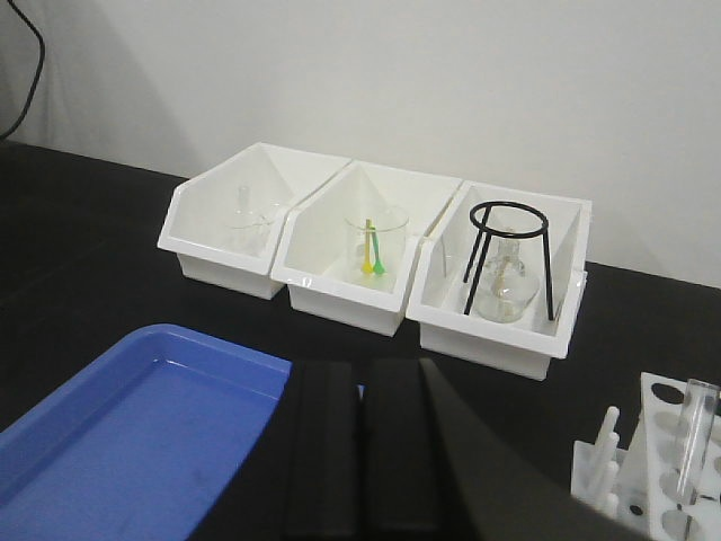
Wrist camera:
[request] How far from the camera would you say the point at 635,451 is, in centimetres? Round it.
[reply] 41 cm.
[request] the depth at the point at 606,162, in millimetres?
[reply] 701 mm.
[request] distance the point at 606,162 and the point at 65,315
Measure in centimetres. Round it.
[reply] 67 cm.
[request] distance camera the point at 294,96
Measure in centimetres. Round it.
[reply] 83 cm.
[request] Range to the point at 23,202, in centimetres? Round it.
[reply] 90 cm.
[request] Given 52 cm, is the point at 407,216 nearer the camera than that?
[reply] No.
